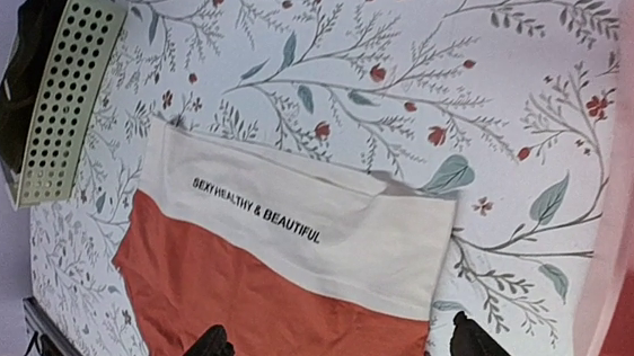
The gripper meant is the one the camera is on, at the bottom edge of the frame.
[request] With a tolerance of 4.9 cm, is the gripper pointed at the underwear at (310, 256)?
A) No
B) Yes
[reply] A
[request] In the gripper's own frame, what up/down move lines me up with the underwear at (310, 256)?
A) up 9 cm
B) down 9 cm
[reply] B
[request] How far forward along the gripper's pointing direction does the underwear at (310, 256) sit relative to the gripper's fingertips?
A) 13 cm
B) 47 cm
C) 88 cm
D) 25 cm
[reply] A
